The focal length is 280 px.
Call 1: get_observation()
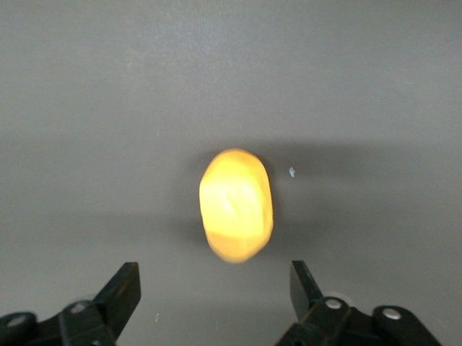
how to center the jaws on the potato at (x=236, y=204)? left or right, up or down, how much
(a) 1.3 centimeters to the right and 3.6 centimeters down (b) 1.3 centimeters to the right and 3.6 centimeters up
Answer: (b)
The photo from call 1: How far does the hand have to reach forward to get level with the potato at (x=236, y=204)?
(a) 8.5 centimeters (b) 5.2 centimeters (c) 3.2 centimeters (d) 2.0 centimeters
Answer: (b)
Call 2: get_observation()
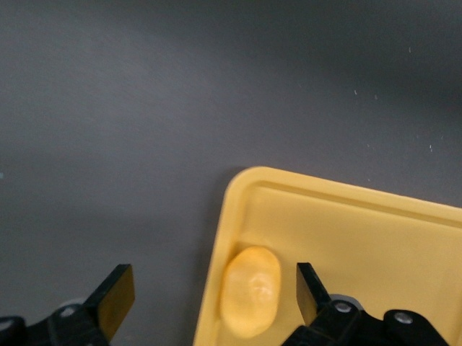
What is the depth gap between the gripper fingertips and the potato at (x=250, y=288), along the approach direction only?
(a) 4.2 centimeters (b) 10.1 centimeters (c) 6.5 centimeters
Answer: (b)
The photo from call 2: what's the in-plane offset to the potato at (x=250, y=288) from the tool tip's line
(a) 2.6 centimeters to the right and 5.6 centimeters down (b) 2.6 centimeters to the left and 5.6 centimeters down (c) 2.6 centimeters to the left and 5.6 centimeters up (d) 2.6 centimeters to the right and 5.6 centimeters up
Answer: (a)
